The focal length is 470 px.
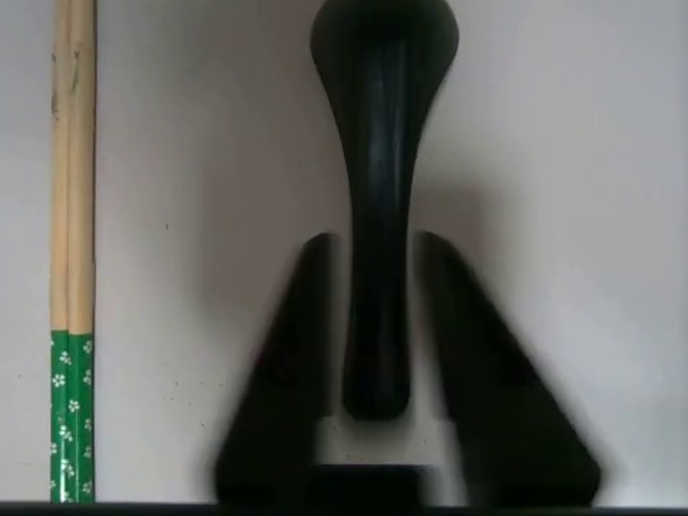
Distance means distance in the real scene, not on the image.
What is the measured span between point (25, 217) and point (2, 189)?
0.013 meters

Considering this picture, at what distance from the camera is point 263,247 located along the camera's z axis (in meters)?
0.165

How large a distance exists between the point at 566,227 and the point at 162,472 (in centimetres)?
16.7

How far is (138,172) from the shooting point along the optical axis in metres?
0.168

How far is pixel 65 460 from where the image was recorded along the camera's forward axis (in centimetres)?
16.3

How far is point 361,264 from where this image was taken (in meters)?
0.142

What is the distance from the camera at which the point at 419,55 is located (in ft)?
0.447

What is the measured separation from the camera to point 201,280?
167mm

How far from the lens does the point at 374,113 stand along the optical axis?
0.136 meters

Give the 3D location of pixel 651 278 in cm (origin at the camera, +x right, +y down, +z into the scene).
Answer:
(10.5, 0.7, 15.9)

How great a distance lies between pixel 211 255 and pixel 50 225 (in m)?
0.058

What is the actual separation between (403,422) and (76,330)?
116 millimetres

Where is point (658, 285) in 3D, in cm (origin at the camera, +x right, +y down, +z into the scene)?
(10.7, 1.0, 15.9)

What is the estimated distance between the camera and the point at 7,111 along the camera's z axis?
16.7 cm

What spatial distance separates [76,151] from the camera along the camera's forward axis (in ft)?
0.538

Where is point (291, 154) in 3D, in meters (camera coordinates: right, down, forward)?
(-0.018, -0.036, 0.164)

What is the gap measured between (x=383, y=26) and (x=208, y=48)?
68 mm

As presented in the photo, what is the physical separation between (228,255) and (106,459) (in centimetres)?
8.6
